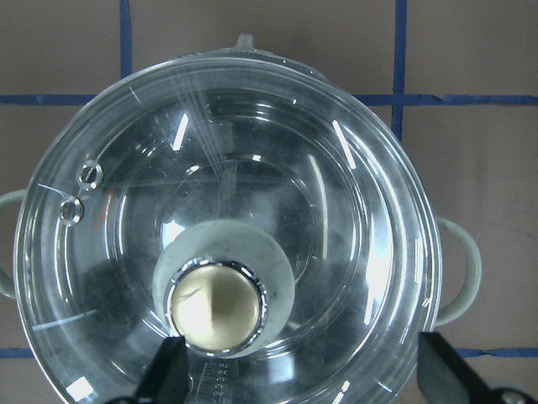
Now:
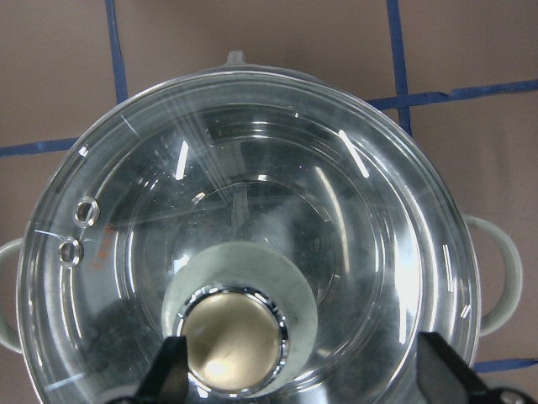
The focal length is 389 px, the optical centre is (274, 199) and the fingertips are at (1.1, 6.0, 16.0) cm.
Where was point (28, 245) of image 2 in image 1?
[29, 199]
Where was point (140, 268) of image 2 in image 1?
[130, 230]
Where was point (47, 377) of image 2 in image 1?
[37, 322]
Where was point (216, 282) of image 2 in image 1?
[207, 255]
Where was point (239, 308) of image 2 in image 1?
[227, 280]
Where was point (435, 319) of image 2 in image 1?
[398, 306]
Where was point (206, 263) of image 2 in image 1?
[199, 235]
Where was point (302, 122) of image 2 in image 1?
[301, 112]
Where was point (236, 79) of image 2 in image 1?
[244, 66]
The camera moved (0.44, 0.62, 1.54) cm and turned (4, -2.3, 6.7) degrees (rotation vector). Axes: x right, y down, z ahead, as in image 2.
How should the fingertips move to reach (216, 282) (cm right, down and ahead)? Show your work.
Same point in image 1: (207, 255)
Lens distortion: small
With the camera's turn undone = (207, 255) rotated by (-4, 2.3, -6.7) degrees = (231, 289)
Disparity in x = 231 - 216 = 15 px
Pixels from centre = 231 - 274 = -43 px
Depth = (focal length * move right - pixels from centre * move ahead) / disparity = (389 * 0.44 - (-43) * 1.54) / 15 = (171.16 - (-66.22)) / 15 = 237.38 / 15 = 15.8 cm
Right of the camera = (x - centre x) * depth / focal length = (216 - 274) * 15.8 / 389 = -2.4 cm
Down from the camera = (y - centre y) * depth / focal length = (282 - 199) * 15.8 / 389 = 3.4 cm
From the fingertips = (right, down, depth) - fingertips = (-2.4, 3.4, 15.8) - (1.1, 6.0, 16.0) = (-3.5, -2.6, -0.2) cm
Between the fingers? no
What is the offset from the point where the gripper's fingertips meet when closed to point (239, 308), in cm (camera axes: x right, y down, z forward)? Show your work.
Same point in image 1: (227, 280)
Lens distortion: small
With the camera's turn undone = (227, 280) rotated by (-4, 2.3, -6.7) degrees = (254, 313)
Disparity in x = 254 - 239 = 15 px
Pixels from centre = 254 - 274 = -20 px
Depth = (focal length * move right - pixels from centre * move ahead) / disparity = (389 * 0.44 - (-20) * 1.54) / 15 = (171.16 - (-30.8)) / 15 = 201.96 / 15 = 13.5 cm
Right of the camera = (x - centre x) * depth / focal length = (239 - 274) * 13.5 / 389 = -1.2 cm
Down from the camera = (y - centre y) * depth / focal length = (308 - 199) * 13.5 / 389 = 3.8 cm
From the fingertips = (right, down, depth) - fingertips = (-1.2, 3.8, 13.5) - (1.1, 6.0, 16.0) = (-2.3, -2.2, -2.5) cm
Between the fingers? no
